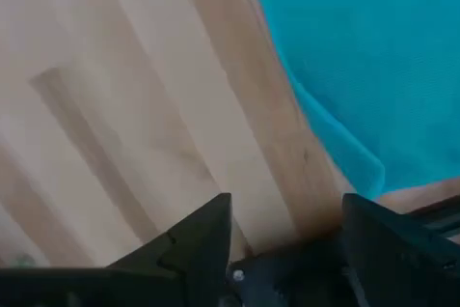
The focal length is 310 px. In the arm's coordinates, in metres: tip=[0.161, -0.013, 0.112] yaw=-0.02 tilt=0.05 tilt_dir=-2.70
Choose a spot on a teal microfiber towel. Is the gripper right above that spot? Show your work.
Teal microfiber towel: pixel (422, 55)
Going straight down, the gripper lands at: (280, 111)
Error right in the image: about 0.094 m
Error up in the image: about 0.040 m
Image right, in the arm's axes = (cos(yaw), sin(yaw)) = (cos(-0.02), sin(-0.02)) = (1.000, -0.020)
Image up, in the arm's axes = (-sin(yaw), cos(yaw)) = (0.020, 1.000)
Move = error right * image right + error up * image up = 0.094 * (1.000, -0.020) + 0.040 * (0.020, 1.000) = (0.095, 0.038) m
New position = tip + move = (0.161, -0.013) + (0.095, 0.038) = (0.256, 0.025) m
Distance to move = sqrt(0.095^2 + 0.038^2) = 0.102 m
Lined up (within 0.02 m)? 0.102 >= 0.02, so no
